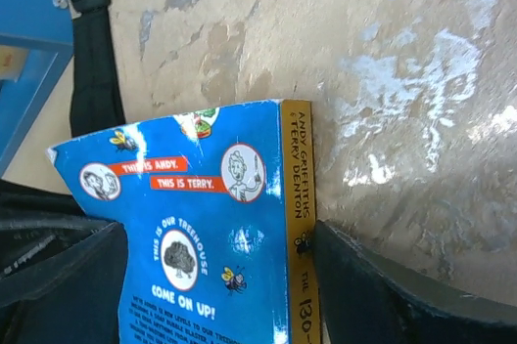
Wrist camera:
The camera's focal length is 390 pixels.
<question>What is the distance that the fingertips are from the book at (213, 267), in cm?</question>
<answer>approximately 2.5 cm</answer>
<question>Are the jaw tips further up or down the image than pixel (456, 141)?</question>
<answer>down</answer>
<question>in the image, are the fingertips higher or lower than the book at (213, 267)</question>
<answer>higher</answer>
